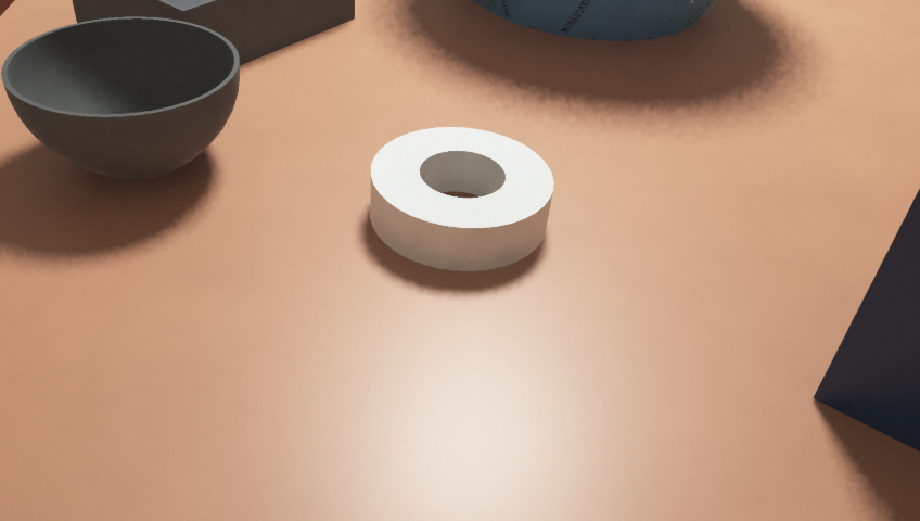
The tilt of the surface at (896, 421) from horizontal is 90 deg.
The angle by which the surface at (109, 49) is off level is 75 deg.
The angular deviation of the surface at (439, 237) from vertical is 0 deg.
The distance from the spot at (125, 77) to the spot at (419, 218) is 0.152 m.
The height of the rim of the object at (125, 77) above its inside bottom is 0.034 m.
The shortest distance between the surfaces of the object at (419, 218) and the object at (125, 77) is 0.057 m.
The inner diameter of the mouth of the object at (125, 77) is 0.079 m.
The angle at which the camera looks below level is 38 deg.
